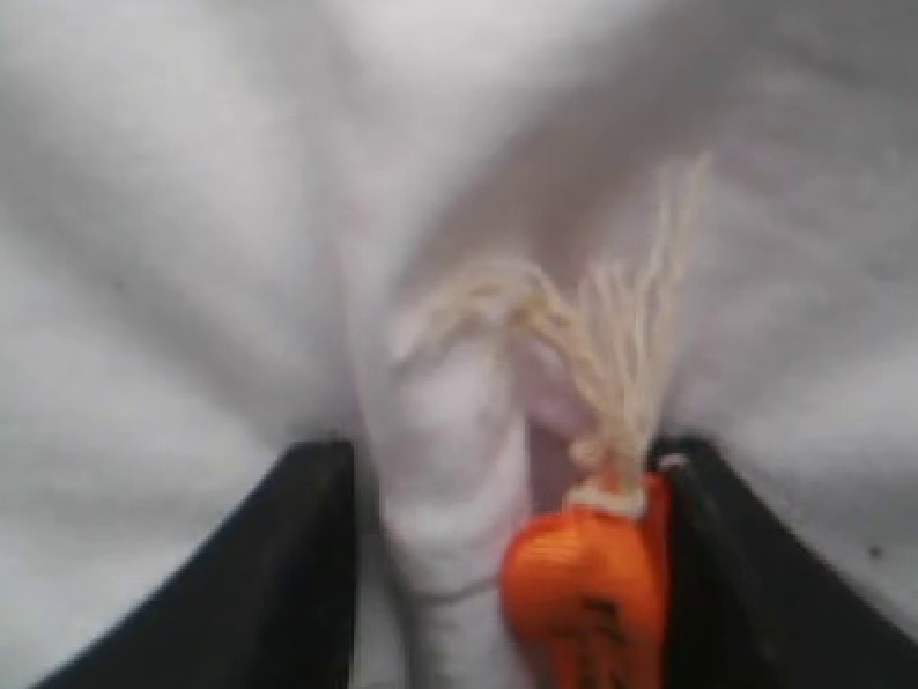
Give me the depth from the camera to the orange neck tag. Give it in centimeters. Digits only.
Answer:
10.1
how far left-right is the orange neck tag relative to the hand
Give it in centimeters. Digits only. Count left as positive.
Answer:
-0.6
